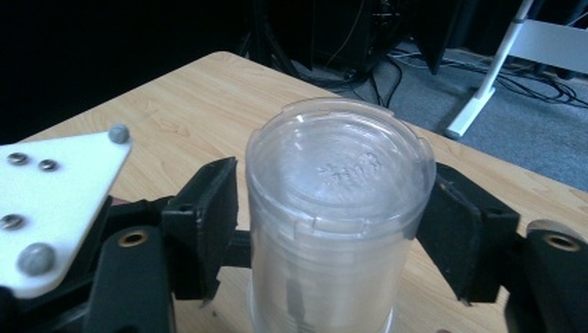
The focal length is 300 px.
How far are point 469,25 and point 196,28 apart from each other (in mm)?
1560

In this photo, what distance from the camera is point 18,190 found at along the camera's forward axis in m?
0.084

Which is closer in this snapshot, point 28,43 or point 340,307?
point 340,307

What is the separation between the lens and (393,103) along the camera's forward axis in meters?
1.513

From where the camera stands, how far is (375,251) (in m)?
0.081

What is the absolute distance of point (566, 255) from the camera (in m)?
0.060

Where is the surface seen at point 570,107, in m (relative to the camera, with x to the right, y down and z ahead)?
(1.338, -0.287, 1.440)

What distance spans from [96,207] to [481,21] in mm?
2166

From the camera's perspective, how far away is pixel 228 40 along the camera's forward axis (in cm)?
148.0

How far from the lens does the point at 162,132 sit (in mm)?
388

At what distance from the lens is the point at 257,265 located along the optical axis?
0.118m

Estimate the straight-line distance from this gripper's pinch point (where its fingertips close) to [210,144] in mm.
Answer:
283

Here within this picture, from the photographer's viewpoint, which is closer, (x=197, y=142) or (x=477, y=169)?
(x=477, y=169)

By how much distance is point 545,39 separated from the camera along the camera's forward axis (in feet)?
3.915

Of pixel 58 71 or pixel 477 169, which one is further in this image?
pixel 58 71

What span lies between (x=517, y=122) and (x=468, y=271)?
5.385 feet

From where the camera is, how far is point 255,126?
1.298 ft

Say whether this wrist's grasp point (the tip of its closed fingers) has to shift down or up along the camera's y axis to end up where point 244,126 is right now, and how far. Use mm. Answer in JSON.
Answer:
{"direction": "up", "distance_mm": 61}

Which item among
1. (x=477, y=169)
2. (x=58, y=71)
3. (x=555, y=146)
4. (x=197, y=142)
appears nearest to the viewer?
(x=477, y=169)

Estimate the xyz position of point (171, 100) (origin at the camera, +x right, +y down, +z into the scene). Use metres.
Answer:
(-0.178, -0.098, 0.440)

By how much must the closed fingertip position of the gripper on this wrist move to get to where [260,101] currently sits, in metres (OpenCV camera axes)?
(-0.057, -0.103, 0.325)

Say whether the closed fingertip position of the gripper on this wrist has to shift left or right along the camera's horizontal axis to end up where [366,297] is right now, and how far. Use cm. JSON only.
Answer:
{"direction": "right", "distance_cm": 1.9}

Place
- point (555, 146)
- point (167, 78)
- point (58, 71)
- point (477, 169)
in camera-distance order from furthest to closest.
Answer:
point (555, 146)
point (58, 71)
point (167, 78)
point (477, 169)

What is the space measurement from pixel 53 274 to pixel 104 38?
128.8 cm

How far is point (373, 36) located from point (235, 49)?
0.731m

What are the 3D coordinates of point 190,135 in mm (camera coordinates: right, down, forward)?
(-131, -41, 385)

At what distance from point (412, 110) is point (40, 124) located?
1548 millimetres
